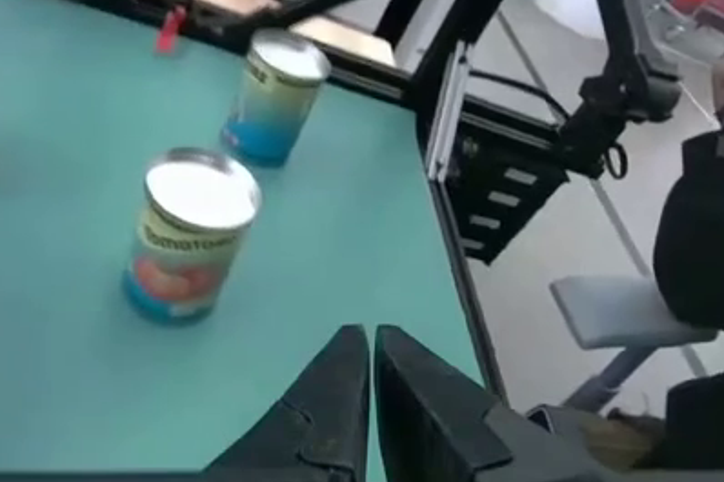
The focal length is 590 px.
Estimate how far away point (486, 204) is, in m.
0.82
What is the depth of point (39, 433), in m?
0.31
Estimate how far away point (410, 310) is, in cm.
48.7
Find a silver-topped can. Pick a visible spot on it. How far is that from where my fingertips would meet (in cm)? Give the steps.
Where the fingertips would meet: pixel (372, 350), depth ~ 11.0 cm
Silver-topped can: pixel (286, 68), depth ~ 47.8 cm
Forward = object depth - fingertip depth = 47.8 - 11.0 = 36.8 cm
Right of the fingertips ~ -3.6 cm
Down from the fingertips ~ -16.5 cm
Straight-line distance = sqrt(forward**2 + right**2 + down**2) = sqrt(36.8**2 + (-3.6)**2 + (-16.5)**2) = 40.5 cm
